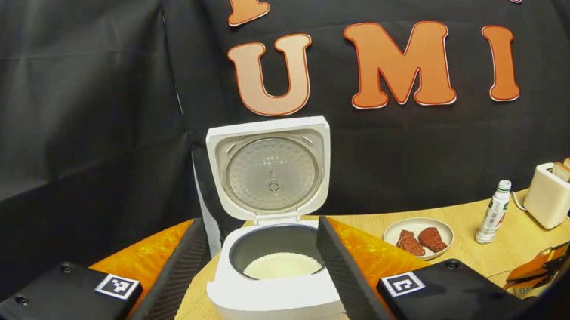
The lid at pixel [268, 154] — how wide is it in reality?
23.3 cm, roughly.
